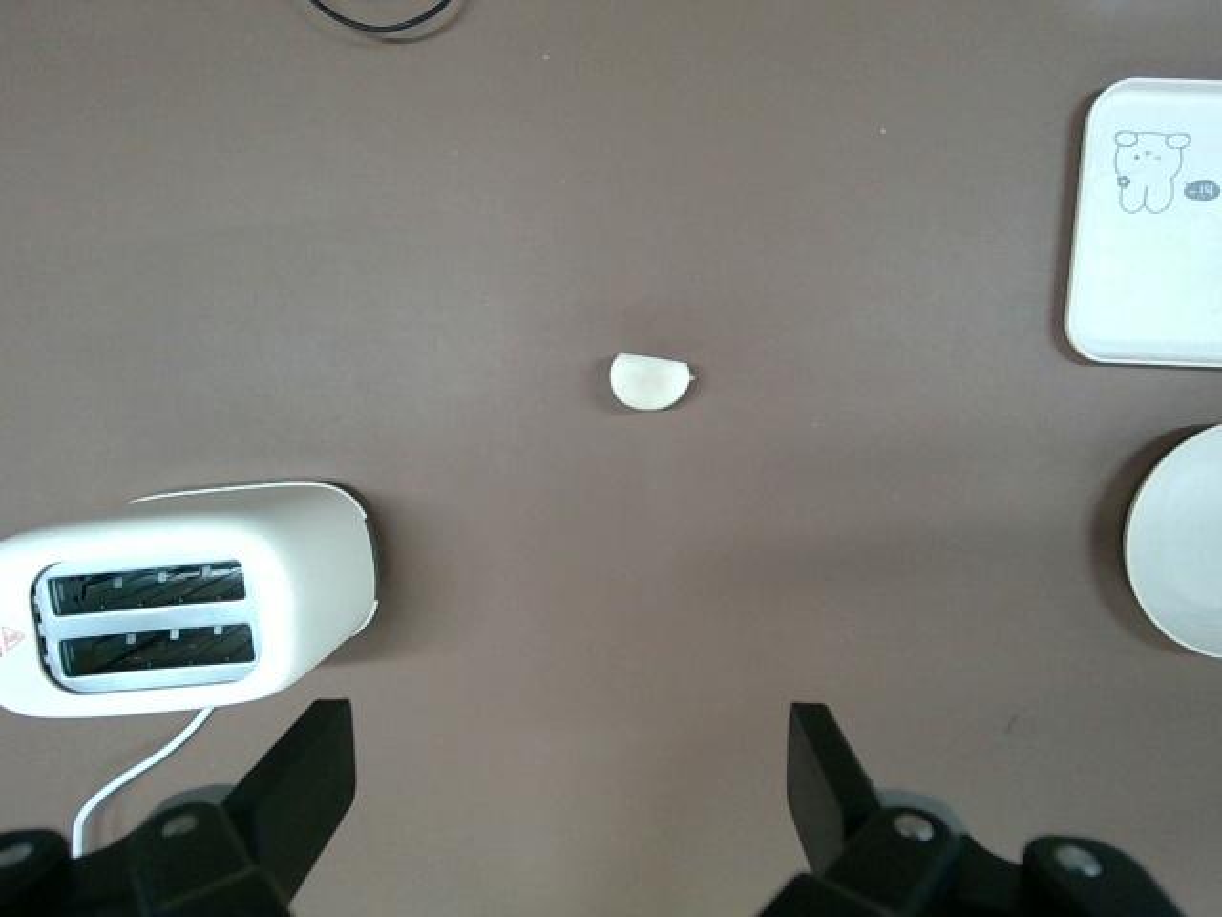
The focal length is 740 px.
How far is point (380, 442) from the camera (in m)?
0.618
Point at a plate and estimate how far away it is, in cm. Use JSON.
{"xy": [1173, 533], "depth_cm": 61.6}
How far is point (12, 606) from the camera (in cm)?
46.8
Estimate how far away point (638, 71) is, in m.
0.588
